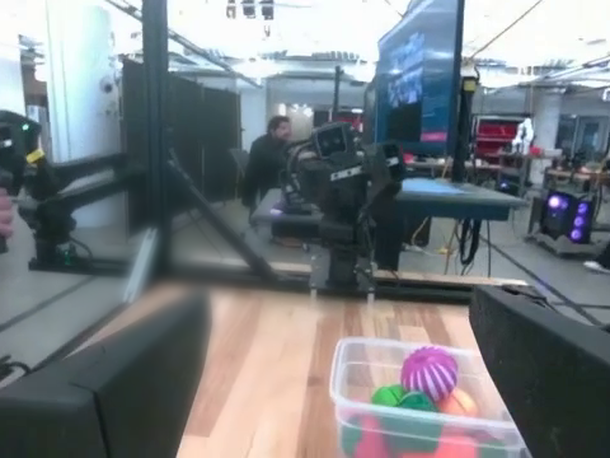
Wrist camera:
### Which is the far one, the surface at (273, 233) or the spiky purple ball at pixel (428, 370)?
The surface at (273, 233)

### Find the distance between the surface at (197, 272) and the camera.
32.6 inches

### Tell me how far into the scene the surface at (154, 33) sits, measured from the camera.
28.5 inches

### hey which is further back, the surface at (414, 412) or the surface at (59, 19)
The surface at (59, 19)

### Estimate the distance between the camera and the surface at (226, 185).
180.2 inches

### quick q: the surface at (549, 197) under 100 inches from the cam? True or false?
False

